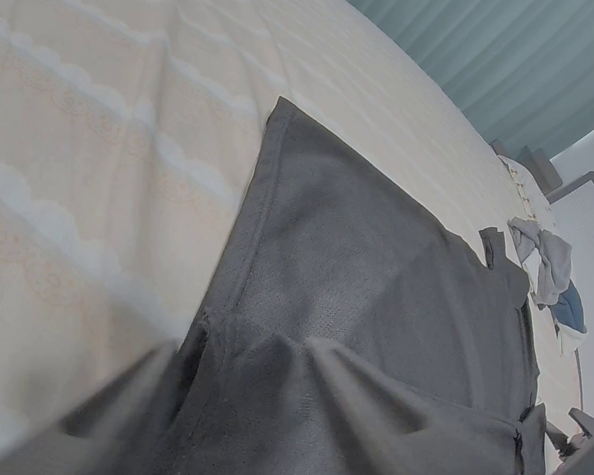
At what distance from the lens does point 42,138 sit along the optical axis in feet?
0.30

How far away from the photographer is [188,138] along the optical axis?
0.489ft

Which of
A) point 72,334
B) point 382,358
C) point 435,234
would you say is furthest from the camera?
point 435,234

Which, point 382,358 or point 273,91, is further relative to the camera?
point 273,91

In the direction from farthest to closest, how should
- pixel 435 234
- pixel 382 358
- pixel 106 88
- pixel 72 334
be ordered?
pixel 435 234 → pixel 382 358 → pixel 106 88 → pixel 72 334

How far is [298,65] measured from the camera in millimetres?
283

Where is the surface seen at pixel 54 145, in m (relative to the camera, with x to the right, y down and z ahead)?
(-0.116, -0.043, 0.094)

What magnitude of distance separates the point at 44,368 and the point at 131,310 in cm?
4.2

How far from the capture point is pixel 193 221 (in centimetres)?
13.2

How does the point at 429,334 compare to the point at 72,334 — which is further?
the point at 429,334

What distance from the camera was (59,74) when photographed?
4.13 inches

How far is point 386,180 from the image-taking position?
261 mm

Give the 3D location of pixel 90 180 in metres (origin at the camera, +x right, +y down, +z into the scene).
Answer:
(-0.095, -0.025, 0.103)

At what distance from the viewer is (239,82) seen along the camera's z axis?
20.1 cm

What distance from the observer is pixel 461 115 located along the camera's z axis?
1.08 metres

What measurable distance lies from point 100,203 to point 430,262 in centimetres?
26.8

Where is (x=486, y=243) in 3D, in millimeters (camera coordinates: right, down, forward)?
(314, 16, 421)

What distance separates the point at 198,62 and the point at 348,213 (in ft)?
0.55

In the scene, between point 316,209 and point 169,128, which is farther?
point 316,209

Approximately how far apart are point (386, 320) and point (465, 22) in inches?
64.08

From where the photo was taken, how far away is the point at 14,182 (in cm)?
7.8

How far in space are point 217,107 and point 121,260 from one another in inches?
5.04

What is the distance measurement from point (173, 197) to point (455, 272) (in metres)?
0.29
